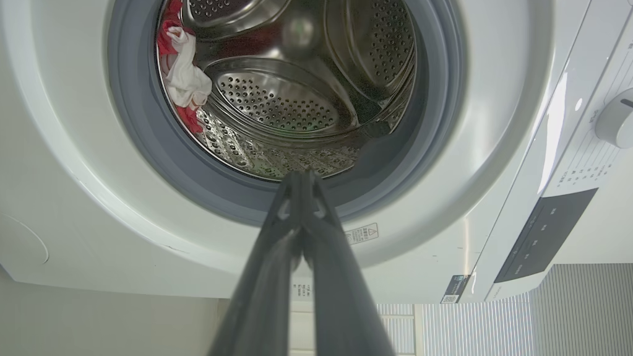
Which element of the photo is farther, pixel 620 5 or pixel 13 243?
pixel 13 243

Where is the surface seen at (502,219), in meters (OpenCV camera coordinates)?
(0.218, 0.049, 0.368)

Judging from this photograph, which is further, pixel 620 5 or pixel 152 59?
pixel 152 59

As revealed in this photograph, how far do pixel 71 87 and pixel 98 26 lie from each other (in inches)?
2.91

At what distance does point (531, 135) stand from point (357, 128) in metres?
0.470

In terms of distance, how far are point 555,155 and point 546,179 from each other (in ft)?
0.100

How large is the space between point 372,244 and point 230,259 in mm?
196

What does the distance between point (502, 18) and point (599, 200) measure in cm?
28.2

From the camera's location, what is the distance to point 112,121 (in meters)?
0.316

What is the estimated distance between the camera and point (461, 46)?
0.888ft

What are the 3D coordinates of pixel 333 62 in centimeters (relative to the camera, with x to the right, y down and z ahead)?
(3.5, -25.3, 65.9)

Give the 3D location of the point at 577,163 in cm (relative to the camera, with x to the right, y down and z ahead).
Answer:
(28.1, -1.6, 33.1)

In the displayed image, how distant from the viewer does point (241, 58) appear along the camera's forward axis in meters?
0.650

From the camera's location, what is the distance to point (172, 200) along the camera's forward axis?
37.7 centimetres

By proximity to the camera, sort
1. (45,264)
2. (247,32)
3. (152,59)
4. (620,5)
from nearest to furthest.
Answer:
(620,5) < (152,59) < (45,264) < (247,32)

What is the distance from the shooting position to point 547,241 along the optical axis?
0.409 meters

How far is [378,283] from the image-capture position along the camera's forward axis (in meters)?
0.432

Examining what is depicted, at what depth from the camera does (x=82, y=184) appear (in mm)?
339

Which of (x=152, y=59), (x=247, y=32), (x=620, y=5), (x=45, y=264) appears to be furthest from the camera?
(x=247, y=32)

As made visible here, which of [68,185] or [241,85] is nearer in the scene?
[68,185]

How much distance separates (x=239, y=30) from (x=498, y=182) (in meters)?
0.548

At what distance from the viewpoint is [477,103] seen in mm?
300

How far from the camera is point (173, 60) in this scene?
0.372m
